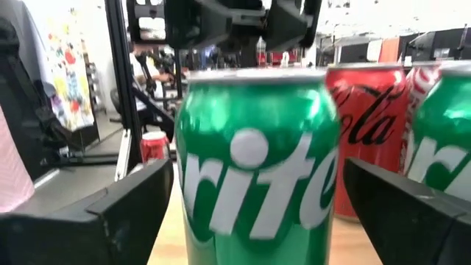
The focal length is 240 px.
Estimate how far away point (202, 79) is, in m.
0.080
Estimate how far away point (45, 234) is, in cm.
4.3
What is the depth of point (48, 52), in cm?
259.2
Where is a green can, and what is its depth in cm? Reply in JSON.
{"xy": [256, 177], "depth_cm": 7.6}
